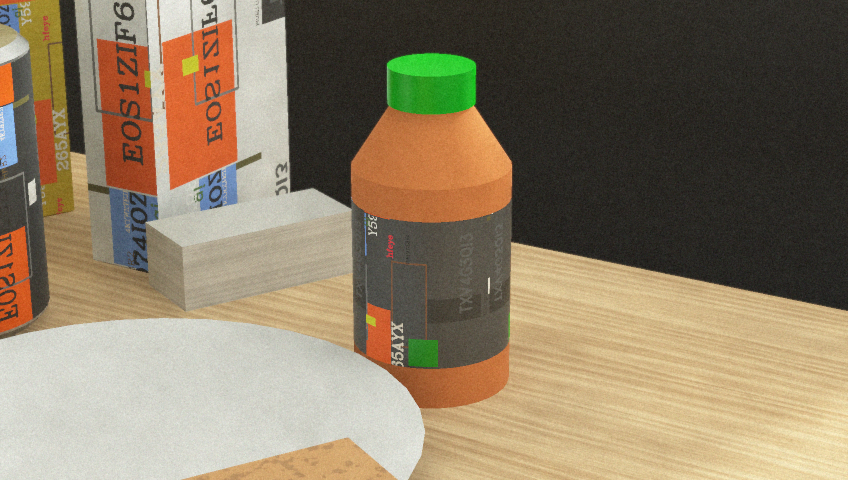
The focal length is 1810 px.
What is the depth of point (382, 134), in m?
0.608
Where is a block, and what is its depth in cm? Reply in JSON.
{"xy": [249, 248], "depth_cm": 71.2}
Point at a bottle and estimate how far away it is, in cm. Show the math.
Pixel: (433, 237)
Endpoints: (431, 54), (431, 407)
Size in the image = 407 − 54 = 353 px
Physical size ≈ 12.1 cm
Depth = focal length × physical size ÷ size in the image = 1810 × 12.1 ÷ 353 = 62.0 cm
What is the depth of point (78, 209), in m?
0.817
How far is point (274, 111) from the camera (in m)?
0.786
